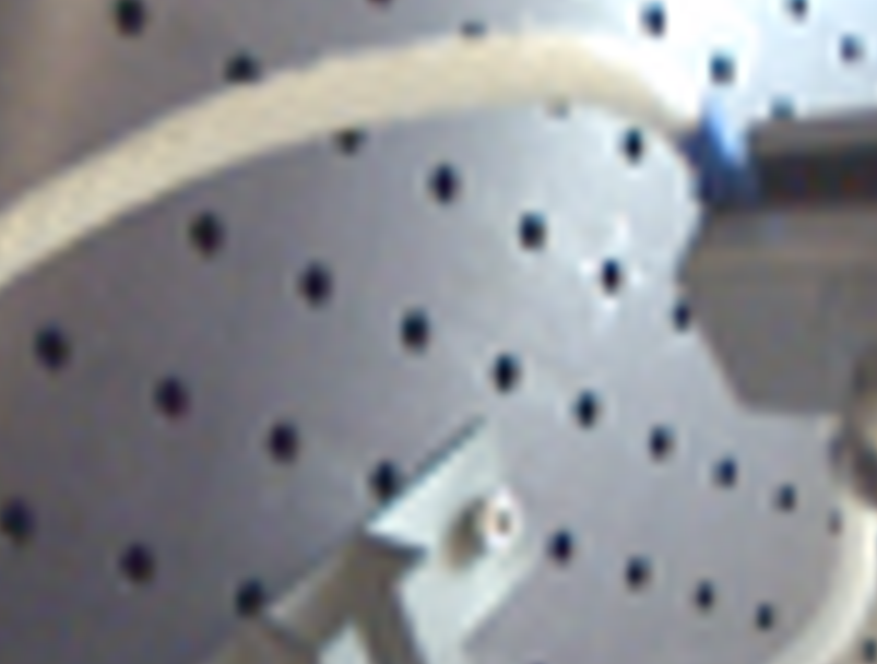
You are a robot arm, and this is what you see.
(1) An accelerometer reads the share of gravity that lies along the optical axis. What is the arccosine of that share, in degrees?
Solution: 34
